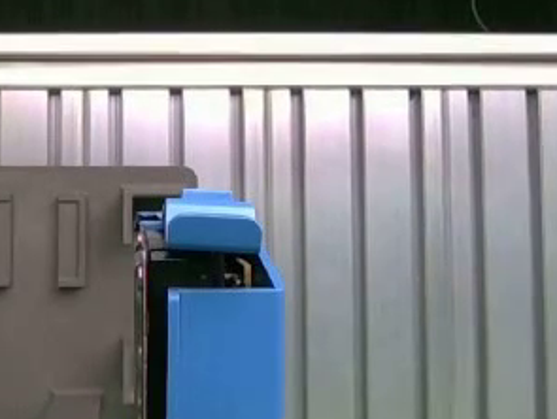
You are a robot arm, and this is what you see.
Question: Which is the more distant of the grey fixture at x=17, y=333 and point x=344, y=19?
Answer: point x=344, y=19

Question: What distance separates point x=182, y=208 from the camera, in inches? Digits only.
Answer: 5.2

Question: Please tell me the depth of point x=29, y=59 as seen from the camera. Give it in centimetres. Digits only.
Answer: 46.3

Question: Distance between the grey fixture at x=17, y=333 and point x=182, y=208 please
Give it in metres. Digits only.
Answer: 0.365

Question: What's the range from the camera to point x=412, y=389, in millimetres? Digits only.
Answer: 519

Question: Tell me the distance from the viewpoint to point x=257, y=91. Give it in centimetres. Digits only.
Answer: 49.4

